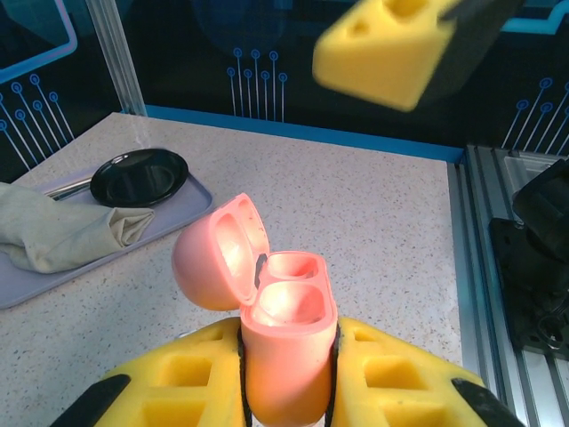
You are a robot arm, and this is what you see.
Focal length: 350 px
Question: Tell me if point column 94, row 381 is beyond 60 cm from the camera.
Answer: No

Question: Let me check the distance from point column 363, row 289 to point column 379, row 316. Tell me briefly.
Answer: Between point column 363, row 289 and point column 379, row 316, the distance is 3.8 cm.

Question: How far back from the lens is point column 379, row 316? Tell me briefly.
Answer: The range from the camera to point column 379, row 316 is 38.7 cm.

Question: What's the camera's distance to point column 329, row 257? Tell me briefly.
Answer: Looking through the camera, point column 329, row 257 is about 45.1 cm away.

